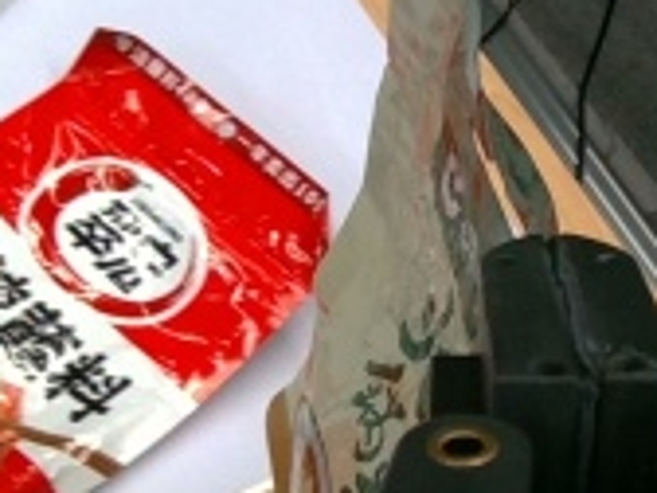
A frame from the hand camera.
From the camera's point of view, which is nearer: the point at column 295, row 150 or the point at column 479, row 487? The point at column 479, row 487
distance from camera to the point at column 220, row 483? 348 mm
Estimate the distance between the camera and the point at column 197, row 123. 394 mm
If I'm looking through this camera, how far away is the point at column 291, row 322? 389 mm
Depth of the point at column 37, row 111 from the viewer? 407 mm
